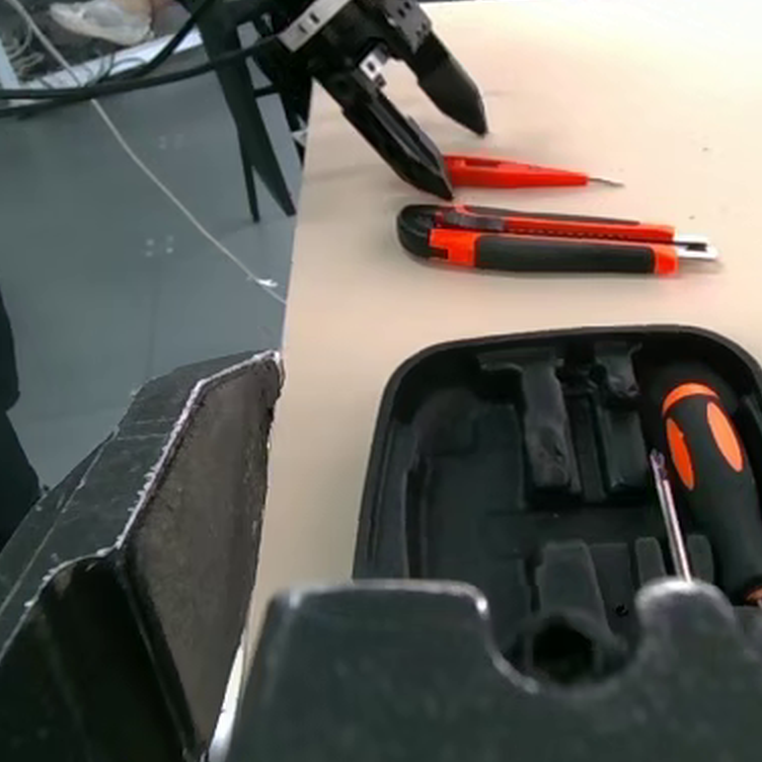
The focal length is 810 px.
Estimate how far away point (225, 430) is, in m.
0.080
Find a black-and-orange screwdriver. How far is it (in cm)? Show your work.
Position in the image: (712, 475)
Endpoints: (679, 503), (752, 478)
Apparent size = sqrt((752 - 679)^2 + (503 - 478)^2) = 77 px
Real size: about 2.5 cm
Distance = focal length * real size / apparent size = 810 * 2.5 / 77 = 26.3 cm
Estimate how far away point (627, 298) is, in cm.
37.3
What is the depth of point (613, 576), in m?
0.248
